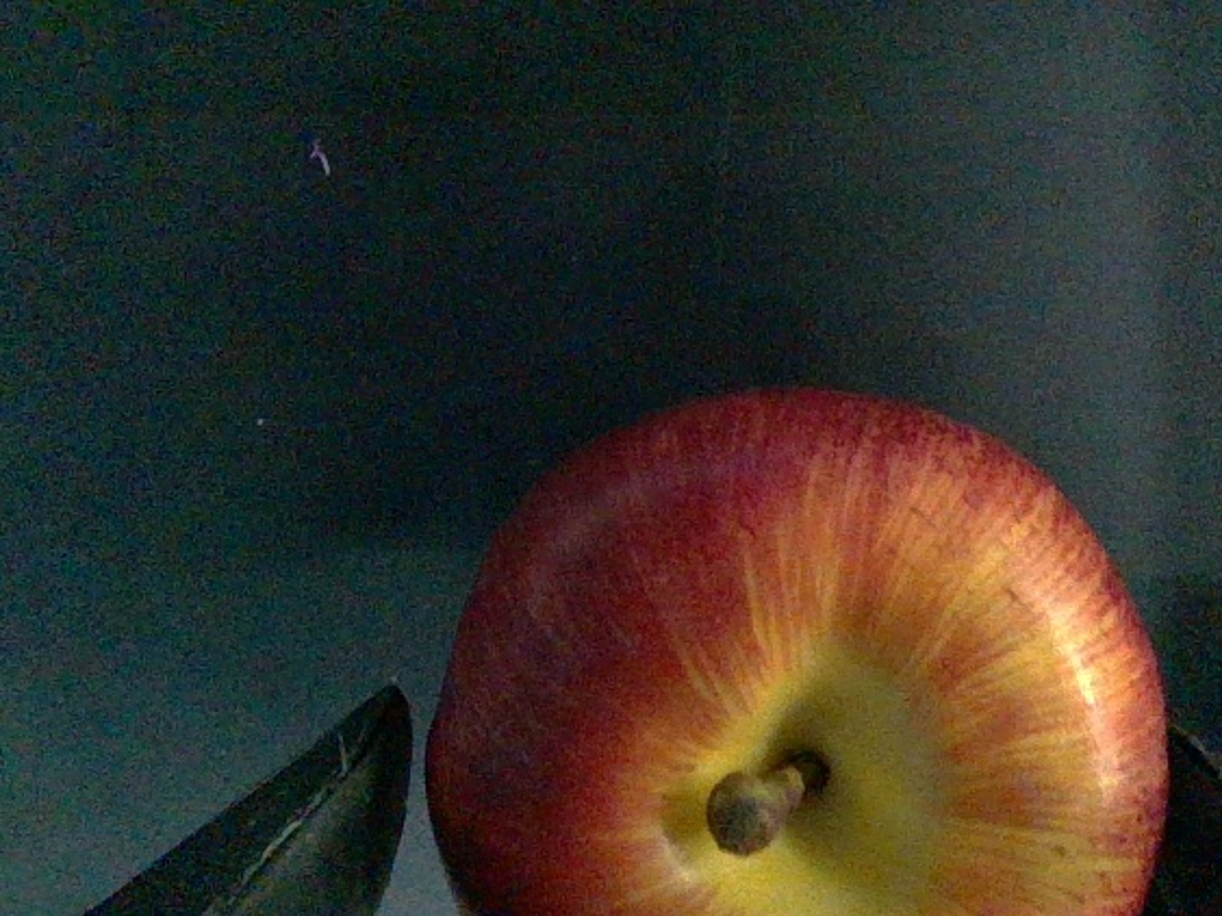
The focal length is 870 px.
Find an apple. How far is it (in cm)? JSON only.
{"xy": [654, 630], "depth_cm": 7.0}
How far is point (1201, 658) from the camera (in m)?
0.133
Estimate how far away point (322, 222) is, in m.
0.138
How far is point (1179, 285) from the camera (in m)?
0.130
